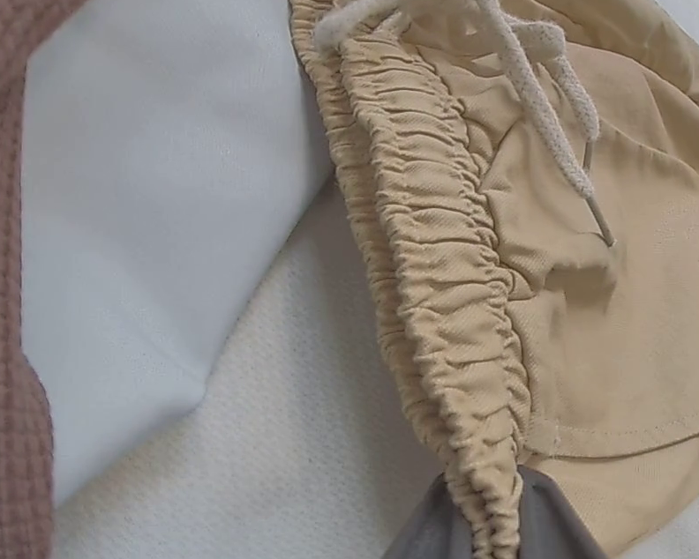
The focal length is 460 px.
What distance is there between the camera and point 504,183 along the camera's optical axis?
108 mm

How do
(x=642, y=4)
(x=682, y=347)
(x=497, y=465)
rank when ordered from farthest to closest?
1. (x=642, y=4)
2. (x=682, y=347)
3. (x=497, y=465)

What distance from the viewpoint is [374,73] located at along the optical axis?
10.7cm

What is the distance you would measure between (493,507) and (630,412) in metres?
0.094

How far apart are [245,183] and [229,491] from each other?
6.5 centimetres

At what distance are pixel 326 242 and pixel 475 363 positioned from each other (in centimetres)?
5.2

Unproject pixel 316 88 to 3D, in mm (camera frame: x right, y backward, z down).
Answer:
(-10, -113, -48)

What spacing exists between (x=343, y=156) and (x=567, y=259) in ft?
0.205

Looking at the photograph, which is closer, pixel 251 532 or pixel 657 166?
pixel 251 532

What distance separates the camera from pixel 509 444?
8.0 cm

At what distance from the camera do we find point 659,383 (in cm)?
14.2

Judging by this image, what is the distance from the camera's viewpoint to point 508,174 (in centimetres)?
11.0

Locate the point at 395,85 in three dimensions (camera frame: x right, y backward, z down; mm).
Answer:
(10, -106, -47)

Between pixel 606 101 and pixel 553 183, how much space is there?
0.097 m

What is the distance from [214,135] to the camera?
0.327 ft

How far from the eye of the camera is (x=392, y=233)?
0.092 m

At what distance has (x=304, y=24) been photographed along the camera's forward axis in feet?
0.378

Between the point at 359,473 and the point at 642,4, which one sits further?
the point at 642,4

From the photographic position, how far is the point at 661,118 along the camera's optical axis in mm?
207

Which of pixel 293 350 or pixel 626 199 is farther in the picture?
pixel 626 199

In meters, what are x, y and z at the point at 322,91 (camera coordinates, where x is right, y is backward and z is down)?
(-0.008, -0.112, -0.047)

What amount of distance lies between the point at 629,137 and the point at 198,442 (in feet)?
0.671

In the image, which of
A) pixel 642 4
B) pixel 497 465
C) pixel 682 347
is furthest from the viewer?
pixel 642 4
